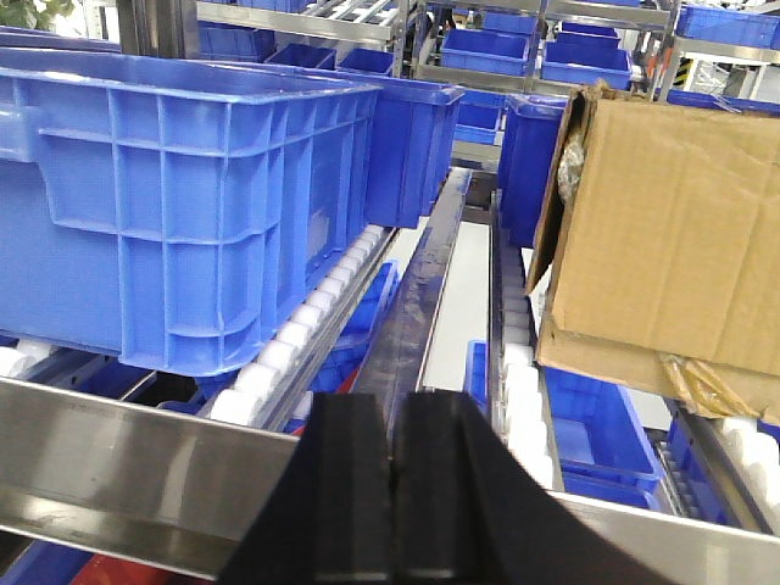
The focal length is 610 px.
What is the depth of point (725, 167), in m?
0.385
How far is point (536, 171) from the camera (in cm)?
73.3
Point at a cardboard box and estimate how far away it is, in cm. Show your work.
Pixel: (664, 230)
Edges: (646, 392), (694, 108)
Size in pixels = √((694 - 646)² + (392 - 108)²) = 288 px
True size ≈ 19.5 cm
Depth = focal length × true size / size in pixels = 610 × 19.5 / 288 = 41.3 cm
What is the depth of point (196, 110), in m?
0.315
